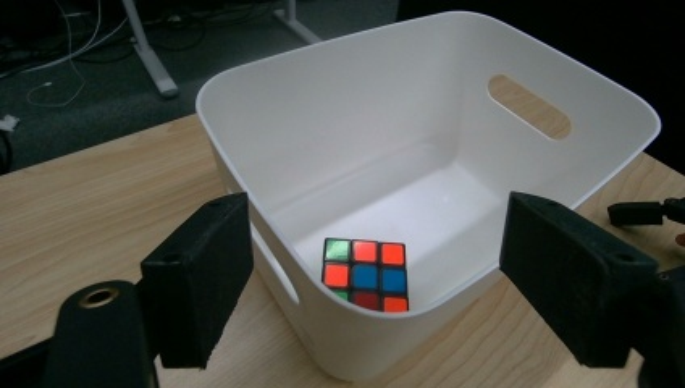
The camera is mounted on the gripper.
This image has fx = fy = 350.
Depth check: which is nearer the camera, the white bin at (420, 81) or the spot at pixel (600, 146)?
The spot at pixel (600, 146).
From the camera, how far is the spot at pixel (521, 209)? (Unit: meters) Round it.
0.09 meters.
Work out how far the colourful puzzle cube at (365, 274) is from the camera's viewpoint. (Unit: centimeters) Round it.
23 centimeters.
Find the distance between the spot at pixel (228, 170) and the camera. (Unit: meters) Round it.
0.17 meters.
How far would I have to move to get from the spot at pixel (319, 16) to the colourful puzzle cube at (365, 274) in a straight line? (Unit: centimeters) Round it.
210 centimeters.
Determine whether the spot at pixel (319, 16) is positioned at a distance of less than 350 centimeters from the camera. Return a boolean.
True
